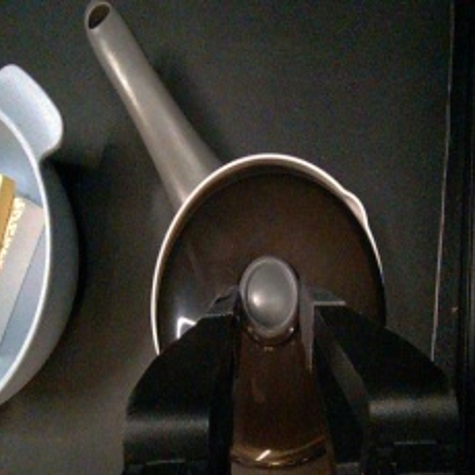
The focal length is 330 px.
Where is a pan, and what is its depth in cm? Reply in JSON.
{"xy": [143, 106], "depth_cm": 18.8}
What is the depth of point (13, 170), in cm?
21.4
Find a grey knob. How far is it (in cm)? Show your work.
Pixel: (269, 296)
Endpoints: (240, 298), (298, 298)
Span in the image = 298 − 240 = 58 px
Actual span ≈ 2.3 cm
Distance from the camera = focal length × actual span ÷ span in the image = 330 × 2.3 ÷ 58 = 13.1 cm
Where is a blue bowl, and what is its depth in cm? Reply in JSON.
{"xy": [60, 240], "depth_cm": 17.9}
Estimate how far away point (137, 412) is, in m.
0.073
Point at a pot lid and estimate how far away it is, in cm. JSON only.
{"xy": [211, 246], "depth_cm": 14.7}
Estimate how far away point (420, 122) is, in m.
0.215
